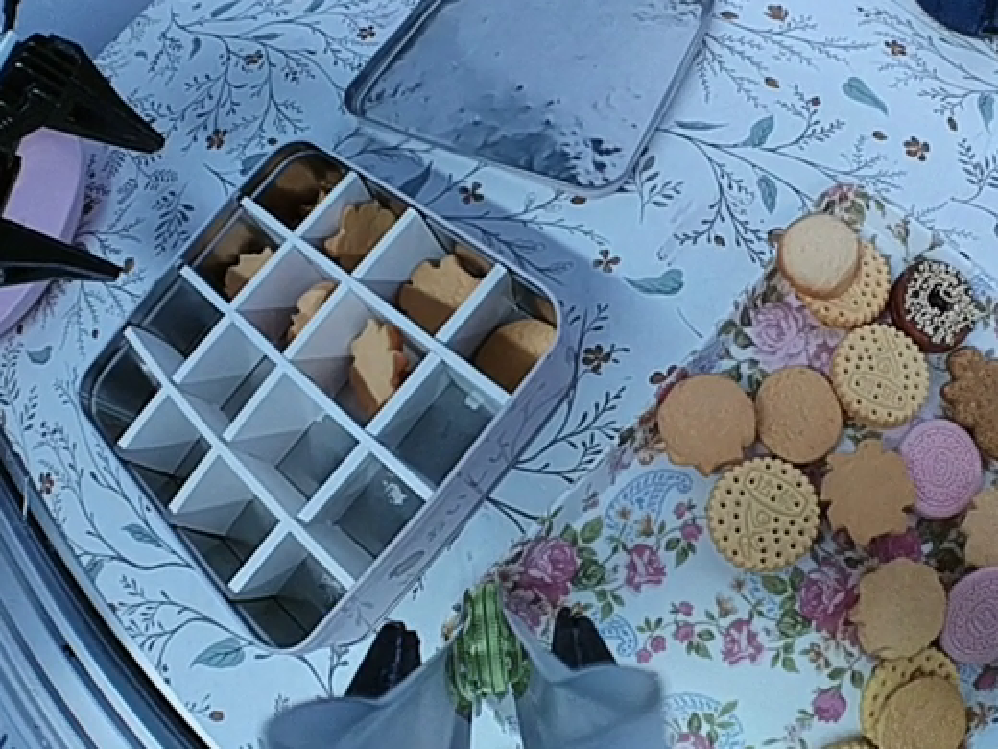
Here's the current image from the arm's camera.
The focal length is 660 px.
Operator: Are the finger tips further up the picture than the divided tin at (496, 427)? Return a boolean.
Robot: false
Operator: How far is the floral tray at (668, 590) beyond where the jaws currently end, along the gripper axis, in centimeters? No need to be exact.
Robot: 11 cm
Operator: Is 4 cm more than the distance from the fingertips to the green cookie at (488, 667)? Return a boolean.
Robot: true
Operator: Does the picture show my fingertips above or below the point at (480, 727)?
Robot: above
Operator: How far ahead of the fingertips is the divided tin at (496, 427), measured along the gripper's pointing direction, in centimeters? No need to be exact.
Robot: 13 cm
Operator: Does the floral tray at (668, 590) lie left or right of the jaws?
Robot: right
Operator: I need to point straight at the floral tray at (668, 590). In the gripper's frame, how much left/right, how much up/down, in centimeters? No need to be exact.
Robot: right: 8 cm / down: 12 cm
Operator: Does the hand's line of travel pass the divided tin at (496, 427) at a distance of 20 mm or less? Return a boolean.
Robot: false
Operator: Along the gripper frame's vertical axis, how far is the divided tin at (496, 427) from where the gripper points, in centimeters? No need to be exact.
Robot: down: 5 cm
